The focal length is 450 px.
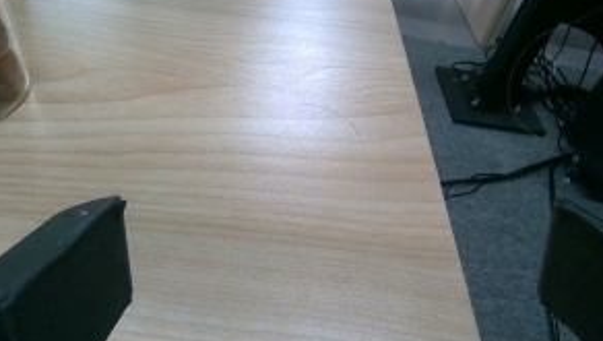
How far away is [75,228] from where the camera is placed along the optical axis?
0.235ft

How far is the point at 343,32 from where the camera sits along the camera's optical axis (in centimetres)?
25.2

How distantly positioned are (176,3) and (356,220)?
0.549ft

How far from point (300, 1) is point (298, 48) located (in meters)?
0.056

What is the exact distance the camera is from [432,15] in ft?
6.184

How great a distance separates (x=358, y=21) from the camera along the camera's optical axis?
10.40 inches

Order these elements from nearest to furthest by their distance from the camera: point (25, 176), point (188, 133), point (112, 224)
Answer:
point (112, 224) < point (25, 176) < point (188, 133)

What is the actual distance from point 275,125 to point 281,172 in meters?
0.028

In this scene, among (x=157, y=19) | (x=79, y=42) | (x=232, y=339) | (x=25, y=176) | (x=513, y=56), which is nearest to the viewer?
(x=232, y=339)

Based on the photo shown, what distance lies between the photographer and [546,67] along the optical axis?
143.5cm

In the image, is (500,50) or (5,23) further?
(500,50)

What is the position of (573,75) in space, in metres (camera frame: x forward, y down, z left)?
(1.535, -0.322, -0.922)

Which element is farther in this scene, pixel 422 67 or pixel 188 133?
pixel 422 67

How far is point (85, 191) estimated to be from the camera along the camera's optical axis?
0.147m

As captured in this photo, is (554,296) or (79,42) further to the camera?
(79,42)

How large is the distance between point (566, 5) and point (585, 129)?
0.321m

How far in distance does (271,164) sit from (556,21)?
129.3cm

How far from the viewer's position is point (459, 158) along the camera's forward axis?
1237mm

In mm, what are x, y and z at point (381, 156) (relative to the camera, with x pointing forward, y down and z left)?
(182, -6, -32)

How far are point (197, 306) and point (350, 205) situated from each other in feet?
0.209

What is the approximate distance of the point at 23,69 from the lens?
0.174 metres

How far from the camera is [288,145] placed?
0.177 meters

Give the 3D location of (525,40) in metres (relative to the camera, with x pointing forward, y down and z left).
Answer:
(1.229, -0.353, -0.607)
